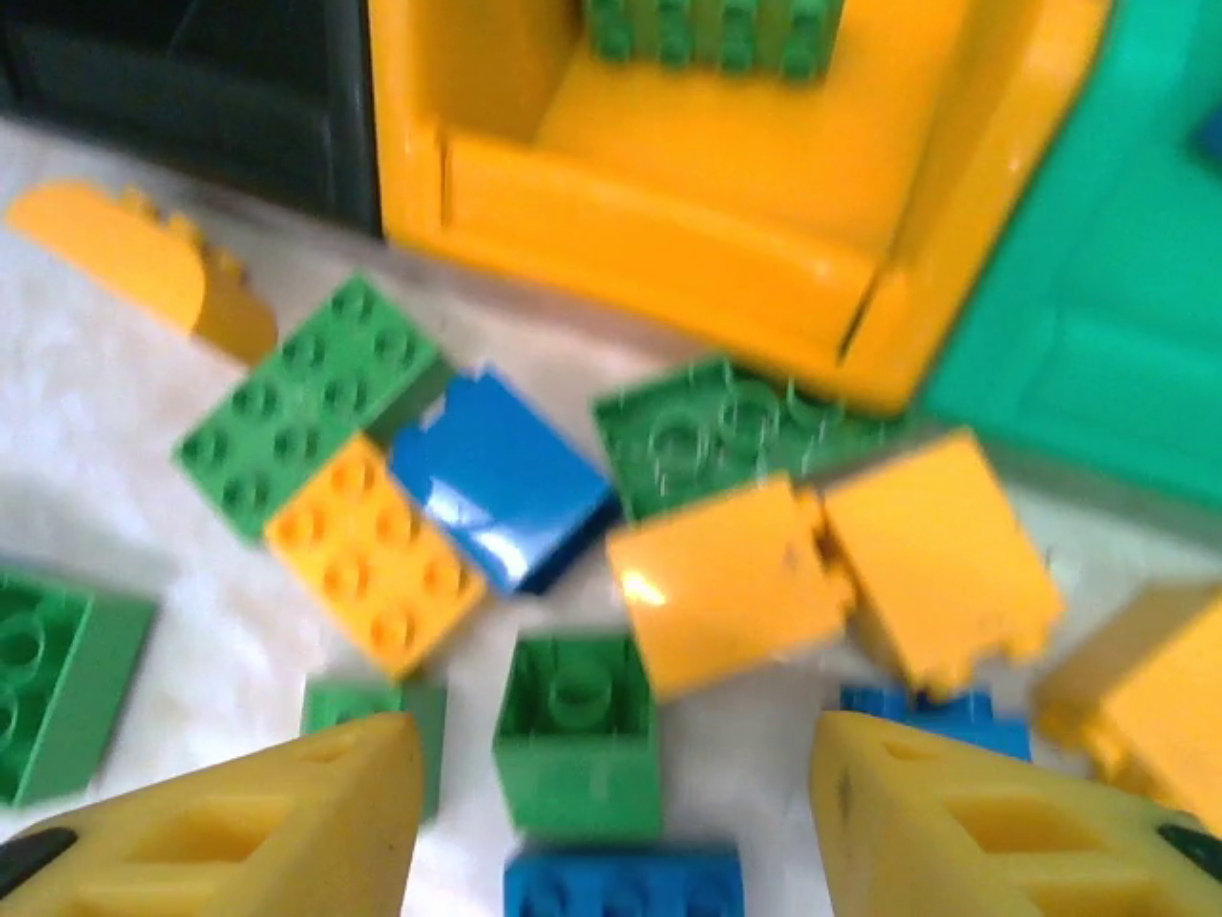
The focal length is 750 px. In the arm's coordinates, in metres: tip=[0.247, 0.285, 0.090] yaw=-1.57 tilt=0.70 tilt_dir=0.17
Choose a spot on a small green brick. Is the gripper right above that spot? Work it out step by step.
Small green brick: pixel (573, 736)
Going straight down, the gripper lands at: (654, 713)
Error right in the image ~ -0.016 m
Error up in the image ~ -0.005 m
Image right, in the arm's axes = (cos(yaw), sin(yaw)) = (cos(-1.57), sin(-1.57)) = (0.001, -1.000)
Image up, in the arm's axes = (-sin(yaw), cos(yaw)) = (1.000, 0.001)
Move = error right * image right + error up * image up = -0.016 * (0.001, -1.000) + (-0.005) * (1.000, 0.001) = (-0.005, 0.016) m
Target = tip + move = (0.247, 0.285) + (-0.005, 0.016) = (0.242, 0.301) m
Length of the move = sqrt((-0.005)**2 + 0.016**2) = 0.017 m
Lined up (within 0.02 m)? 0.017 < 0.02, so yes
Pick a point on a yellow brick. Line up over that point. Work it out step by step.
Yellow brick: pixel (726, 583)
Going straight down, the gripper lands at: (654, 713)
Error right in the image ~ 0.015 m
Error up in the image ~ 0.025 m
Image right, in the arm's axes = (cos(yaw), sin(yaw)) = (cos(-1.57), sin(-1.57)) = (0.001, -1.000)
Image up, in the arm's axes = (-sin(yaw), cos(yaw)) = (1.000, 0.001)
Move = error right * image right + error up * image up = 0.015 * (0.001, -1.000) + 0.025 * (1.000, 0.001) = (0.025, -0.015) m
Target = tip + move = (0.247, 0.285) + (0.025, -0.015) = (0.272, 0.270) m
Length of the move = sqrt(0.025**2 + (-0.015)**2) = 0.029 m
Lined up to begin with (within 0.02 m)? 0.029 >= 0.02, so no
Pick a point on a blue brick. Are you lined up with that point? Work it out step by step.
Blue brick: pixel (621, 883)
Going straight down, the gripper lands at: (654, 713)
Error right in the image ~ -0.007 m
Error up in the image ~ -0.033 m
Image right, in the arm's axes = (cos(yaw), sin(yaw)) = (cos(-1.57), sin(-1.57)) = (0.001, -1.000)
Image up, in the arm's axes = (-sin(yaw), cos(yaw)) = (1.000, 0.001)
Move = error right * image right + error up * image up = -0.007 * (0.001, -1.000) + (-0.033) * (1.000, 0.001) = (-0.033, 0.007) m
Target = tip + move = (0.247, 0.285) + (-0.033, 0.007) = (0.214, 0.292) m
Length of the move = sqrt((-0.033)**2 + 0.007**2) = 0.034 m
Lined up (within 0.02 m)? 0.034 >= 0.02, so no
